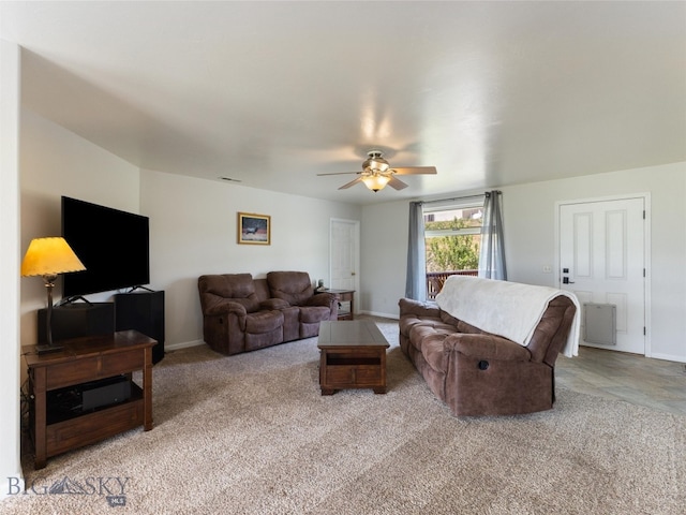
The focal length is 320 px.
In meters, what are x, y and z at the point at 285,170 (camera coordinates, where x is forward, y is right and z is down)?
(4.12, -0.73, -1.11)

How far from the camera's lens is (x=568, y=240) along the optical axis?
4.60 meters

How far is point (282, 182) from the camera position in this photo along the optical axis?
484 cm

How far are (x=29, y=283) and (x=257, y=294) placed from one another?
2.83 metres

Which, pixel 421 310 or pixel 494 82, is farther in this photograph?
pixel 421 310

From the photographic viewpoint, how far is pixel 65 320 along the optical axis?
2.49m

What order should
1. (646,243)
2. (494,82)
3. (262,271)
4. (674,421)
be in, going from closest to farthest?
(494,82), (674,421), (646,243), (262,271)

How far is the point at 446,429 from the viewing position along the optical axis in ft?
7.61

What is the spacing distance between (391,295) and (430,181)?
8.46 ft

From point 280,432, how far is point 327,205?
4664mm

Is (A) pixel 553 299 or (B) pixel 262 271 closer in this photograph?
(A) pixel 553 299

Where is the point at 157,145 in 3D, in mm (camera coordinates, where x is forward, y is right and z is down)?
(3217, -1842, -1109)

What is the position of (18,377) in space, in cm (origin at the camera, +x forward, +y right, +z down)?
(173, -173, 64)

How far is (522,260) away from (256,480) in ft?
15.4

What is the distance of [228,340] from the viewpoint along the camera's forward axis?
3990mm

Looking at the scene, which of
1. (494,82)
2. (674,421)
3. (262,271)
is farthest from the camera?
(262,271)

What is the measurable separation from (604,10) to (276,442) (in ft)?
9.55

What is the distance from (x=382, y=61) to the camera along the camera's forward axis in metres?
1.82

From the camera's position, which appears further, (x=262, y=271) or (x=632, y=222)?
(x=262, y=271)

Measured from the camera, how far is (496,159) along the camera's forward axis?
3693 mm

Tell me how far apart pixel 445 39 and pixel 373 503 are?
2.35 metres

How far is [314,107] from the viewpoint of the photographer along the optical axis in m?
2.39

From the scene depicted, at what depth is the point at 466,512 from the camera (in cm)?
157
